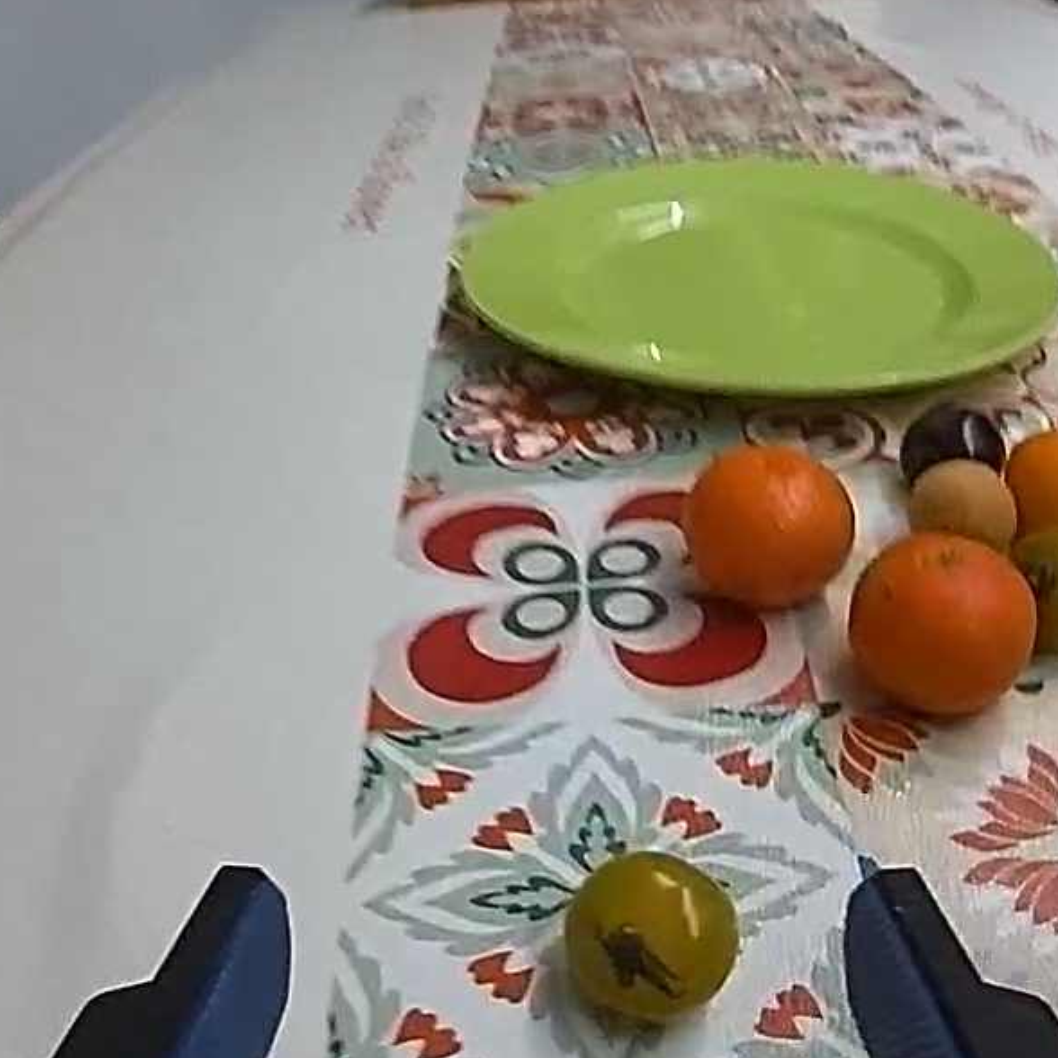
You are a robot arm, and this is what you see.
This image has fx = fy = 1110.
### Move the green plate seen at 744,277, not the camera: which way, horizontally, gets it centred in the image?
left

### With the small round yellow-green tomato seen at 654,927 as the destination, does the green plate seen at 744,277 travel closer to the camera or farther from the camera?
closer

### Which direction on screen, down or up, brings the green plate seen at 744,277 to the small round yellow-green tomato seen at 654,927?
down

